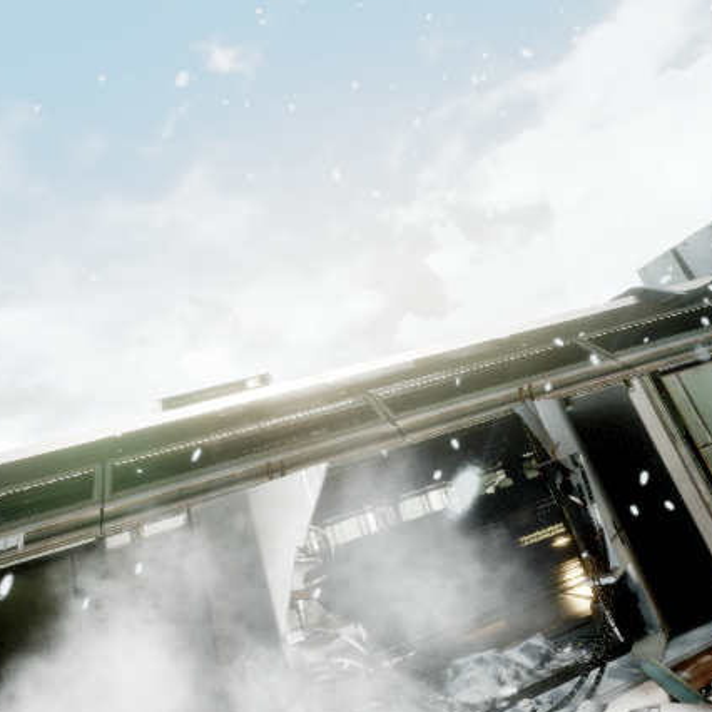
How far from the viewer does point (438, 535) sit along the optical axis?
48.4 ft

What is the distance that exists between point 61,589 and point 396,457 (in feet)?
31.6

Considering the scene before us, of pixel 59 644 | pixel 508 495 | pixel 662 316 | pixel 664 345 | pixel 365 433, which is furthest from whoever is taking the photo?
pixel 508 495

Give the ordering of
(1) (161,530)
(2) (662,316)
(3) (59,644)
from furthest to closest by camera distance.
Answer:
(2) (662,316)
(1) (161,530)
(3) (59,644)

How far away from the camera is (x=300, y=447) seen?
671 centimetres

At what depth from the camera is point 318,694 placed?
5016 millimetres

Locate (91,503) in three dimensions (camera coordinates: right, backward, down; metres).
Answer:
(-2.99, -5.93, 1.65)

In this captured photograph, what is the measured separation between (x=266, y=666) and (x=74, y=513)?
2.61 metres

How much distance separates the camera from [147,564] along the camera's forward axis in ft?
18.1

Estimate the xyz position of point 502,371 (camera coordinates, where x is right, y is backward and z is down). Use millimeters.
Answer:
(3409, -13170, 338)

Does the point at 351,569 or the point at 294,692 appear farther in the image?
the point at 351,569

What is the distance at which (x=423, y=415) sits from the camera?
7211 millimetres

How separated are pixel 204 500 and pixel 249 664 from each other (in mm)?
1636

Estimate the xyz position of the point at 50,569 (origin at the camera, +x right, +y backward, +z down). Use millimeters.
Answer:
(-2947, -5099, 2041)

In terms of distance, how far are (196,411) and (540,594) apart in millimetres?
7665

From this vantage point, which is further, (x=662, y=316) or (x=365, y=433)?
(x=662, y=316)

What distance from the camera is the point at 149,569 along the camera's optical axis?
5.52 m

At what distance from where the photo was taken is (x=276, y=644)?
5.13 m

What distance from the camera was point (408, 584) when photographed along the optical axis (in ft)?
45.2

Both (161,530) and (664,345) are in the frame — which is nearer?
(161,530)

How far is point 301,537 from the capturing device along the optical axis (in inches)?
209

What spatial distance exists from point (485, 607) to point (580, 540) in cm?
554

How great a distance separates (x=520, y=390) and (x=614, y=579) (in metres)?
2.38
